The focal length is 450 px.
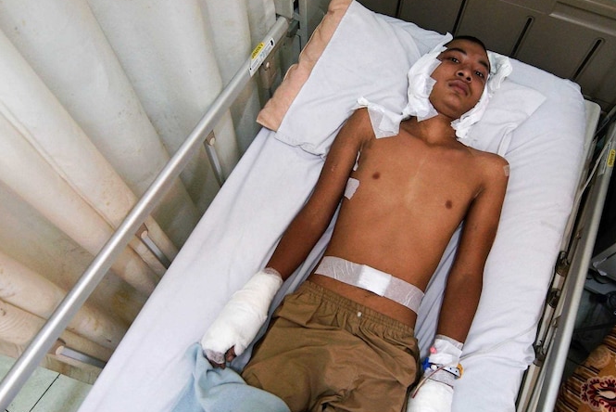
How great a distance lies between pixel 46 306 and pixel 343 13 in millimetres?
1426

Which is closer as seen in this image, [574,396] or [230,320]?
[230,320]

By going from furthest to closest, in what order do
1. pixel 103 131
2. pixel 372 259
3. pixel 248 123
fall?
pixel 248 123 → pixel 372 259 → pixel 103 131

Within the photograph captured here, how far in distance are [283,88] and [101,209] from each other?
0.84m

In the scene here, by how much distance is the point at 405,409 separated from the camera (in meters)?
1.26

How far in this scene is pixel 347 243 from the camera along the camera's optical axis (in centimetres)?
148

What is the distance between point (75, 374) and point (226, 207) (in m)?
0.89

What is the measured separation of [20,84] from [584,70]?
1.95 meters

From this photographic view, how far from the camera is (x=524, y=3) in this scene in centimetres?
175

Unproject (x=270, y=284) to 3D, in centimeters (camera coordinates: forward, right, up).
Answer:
(137, -12, -24)

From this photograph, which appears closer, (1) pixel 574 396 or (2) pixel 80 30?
(2) pixel 80 30

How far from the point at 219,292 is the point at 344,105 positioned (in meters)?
0.84

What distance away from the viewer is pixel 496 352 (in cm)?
138

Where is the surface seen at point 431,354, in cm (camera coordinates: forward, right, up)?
(134, 36, -43)

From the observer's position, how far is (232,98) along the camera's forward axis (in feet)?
4.79

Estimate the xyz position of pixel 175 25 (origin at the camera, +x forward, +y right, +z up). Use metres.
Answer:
(1.16, -0.35, 0.47)

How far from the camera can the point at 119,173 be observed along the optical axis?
1316 millimetres

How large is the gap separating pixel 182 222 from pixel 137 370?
0.61m

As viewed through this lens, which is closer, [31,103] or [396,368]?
[31,103]

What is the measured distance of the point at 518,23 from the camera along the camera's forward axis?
1808 mm

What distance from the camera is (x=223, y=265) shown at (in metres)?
1.47

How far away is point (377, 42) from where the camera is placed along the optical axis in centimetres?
176

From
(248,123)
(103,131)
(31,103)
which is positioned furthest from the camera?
(248,123)
